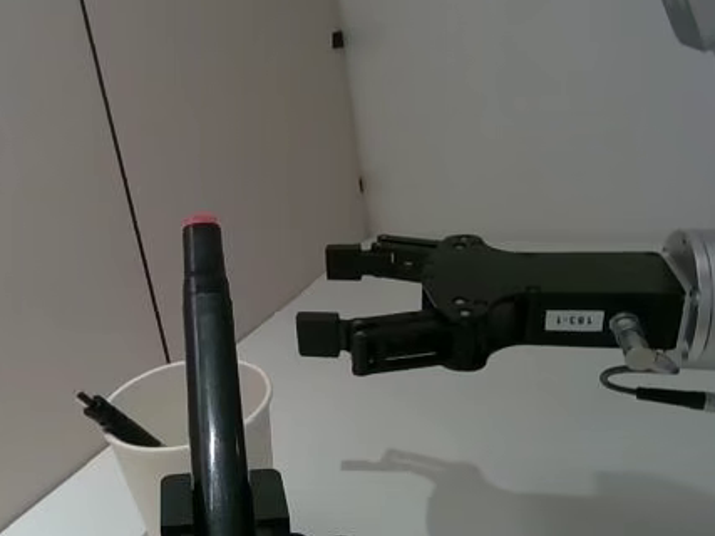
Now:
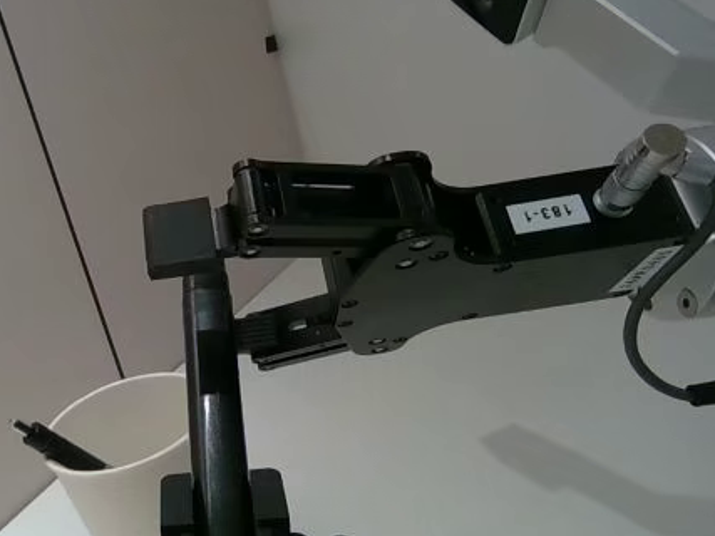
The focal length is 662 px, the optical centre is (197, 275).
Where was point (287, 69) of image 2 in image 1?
[351, 64]
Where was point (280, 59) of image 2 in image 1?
[345, 55]
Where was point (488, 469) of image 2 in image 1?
[534, 479]
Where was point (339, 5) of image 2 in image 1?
[410, 5]
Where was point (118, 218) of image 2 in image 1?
[177, 204]
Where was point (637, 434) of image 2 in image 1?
[692, 458]
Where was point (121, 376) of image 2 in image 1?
[168, 359]
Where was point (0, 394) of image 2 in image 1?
[56, 366]
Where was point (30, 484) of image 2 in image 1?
[77, 456]
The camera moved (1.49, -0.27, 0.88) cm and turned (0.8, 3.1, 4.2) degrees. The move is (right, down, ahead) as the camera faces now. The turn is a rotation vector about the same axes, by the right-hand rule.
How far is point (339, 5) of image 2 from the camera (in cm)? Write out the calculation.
In image 1: (410, 5)
Lens distortion: small
Corrected for the turn = (410, 5) rotated by (-0.8, -3.1, -4.2) degrees = (351, 6)
Shift in x = 351 - 339 = 12 px
Pixels from centre = 351 - 197 = 154 px
Depth = (focal length · move right - pixels from centre · move ahead) / shift = (662 · 1.49 - 154 · 0.88) / 12 = (986.38 - 135.52) / 12 = 850.86 / 12 = 70.9 cm
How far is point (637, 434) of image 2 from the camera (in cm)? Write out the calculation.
In image 1: (692, 458)
Lens distortion: small
Corrected for the turn = (692, 458) rotated by (-0.8, -3.1, -4.2) degrees = (652, 427)
Shift in x = 652 - 637 = 15 px
Pixels from centre = 652 - 197 = 455 px
Depth = (focal length · move right - pixels from centre · move ahead) / shift = (662 · 1.49 - 455 · 0.88) / 15 = (986.38 - 400.4) / 15 = 585.98 / 15 = 39.1 cm
